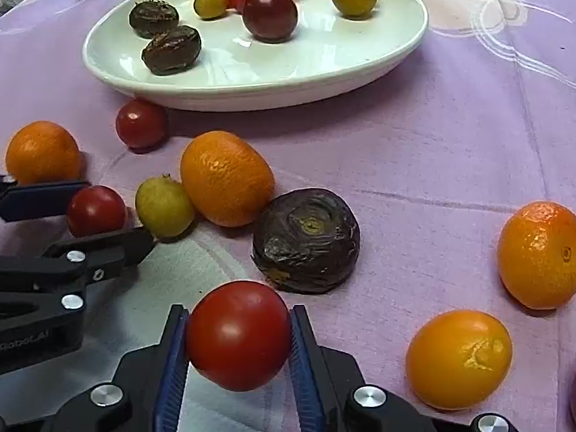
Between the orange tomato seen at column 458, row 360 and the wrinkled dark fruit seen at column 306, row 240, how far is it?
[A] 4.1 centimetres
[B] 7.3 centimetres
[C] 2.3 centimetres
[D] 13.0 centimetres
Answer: B
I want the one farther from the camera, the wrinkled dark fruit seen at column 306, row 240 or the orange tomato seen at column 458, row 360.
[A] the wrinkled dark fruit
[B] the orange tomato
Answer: A
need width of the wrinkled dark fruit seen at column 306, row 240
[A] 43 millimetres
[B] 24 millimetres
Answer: A
